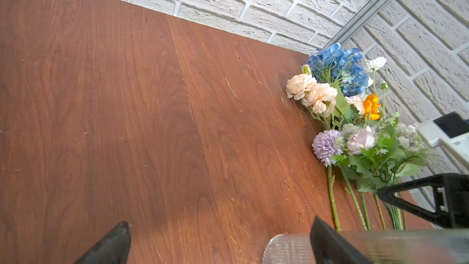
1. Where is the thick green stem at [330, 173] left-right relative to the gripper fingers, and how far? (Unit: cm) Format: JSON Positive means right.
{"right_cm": 22.0}
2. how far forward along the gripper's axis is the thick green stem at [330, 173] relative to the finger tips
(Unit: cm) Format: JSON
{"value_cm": 22.5}
